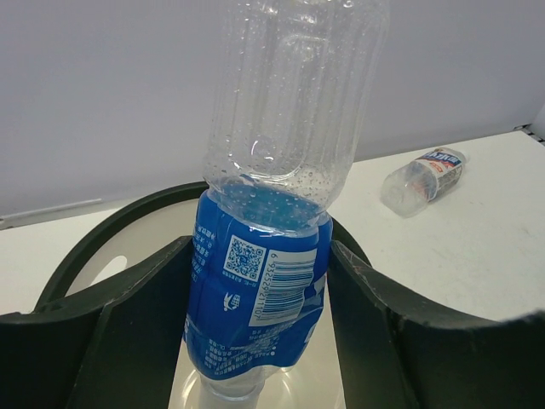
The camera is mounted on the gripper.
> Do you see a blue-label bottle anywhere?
yes
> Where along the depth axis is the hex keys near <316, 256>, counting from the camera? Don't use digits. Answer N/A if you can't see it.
N/A
